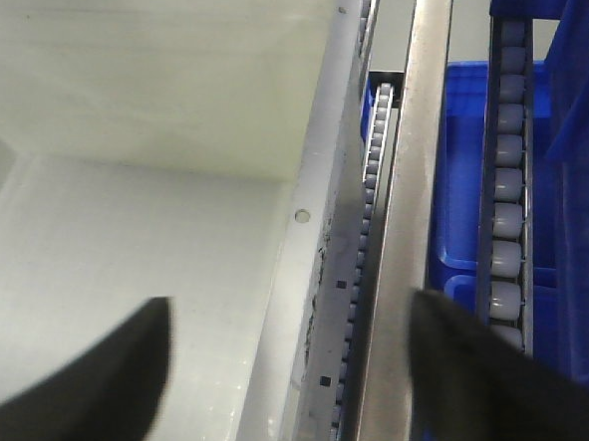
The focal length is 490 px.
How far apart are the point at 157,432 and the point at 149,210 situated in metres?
0.189

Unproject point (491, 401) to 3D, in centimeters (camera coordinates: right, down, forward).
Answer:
(3.0, 2.7, 7.7)

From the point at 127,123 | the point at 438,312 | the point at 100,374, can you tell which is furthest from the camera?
the point at 127,123

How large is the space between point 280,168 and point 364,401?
0.633ft

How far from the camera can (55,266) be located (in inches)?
17.59

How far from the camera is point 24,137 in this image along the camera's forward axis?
48.3cm

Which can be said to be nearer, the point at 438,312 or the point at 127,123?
the point at 438,312

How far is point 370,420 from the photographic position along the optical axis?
350 mm

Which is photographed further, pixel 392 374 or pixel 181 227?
pixel 181 227

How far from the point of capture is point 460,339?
0.304 ft

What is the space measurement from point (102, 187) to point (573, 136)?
40.8cm

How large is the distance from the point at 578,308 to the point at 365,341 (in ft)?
0.460

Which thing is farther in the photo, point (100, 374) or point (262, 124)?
point (262, 124)

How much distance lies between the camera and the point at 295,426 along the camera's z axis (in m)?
0.169

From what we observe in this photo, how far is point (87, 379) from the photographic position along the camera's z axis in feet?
0.263

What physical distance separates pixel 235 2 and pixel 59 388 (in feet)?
0.800

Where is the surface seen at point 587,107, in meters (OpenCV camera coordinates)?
(0.193, -0.075, 0.326)

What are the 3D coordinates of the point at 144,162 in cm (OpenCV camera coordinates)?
(-14.6, -5.6, 47.8)

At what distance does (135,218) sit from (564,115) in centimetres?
37.0

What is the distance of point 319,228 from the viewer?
0.194 m

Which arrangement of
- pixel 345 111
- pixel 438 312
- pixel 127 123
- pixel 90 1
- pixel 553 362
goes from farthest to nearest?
1. pixel 127 123
2. pixel 553 362
3. pixel 90 1
4. pixel 345 111
5. pixel 438 312

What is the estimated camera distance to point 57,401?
7.4 centimetres

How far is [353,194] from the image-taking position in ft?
1.052
